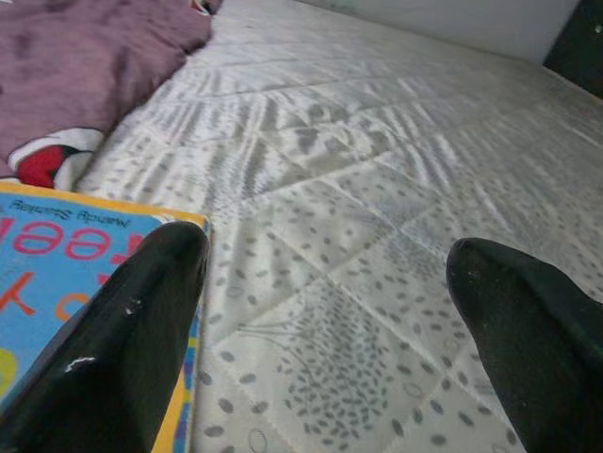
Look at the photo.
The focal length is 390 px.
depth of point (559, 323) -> 0.063 metres
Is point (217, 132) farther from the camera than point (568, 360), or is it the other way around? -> point (217, 132)
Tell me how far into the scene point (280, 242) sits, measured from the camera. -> 0.294 metres
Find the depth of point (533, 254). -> 0.367 metres
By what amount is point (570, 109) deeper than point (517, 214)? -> 0.542 metres
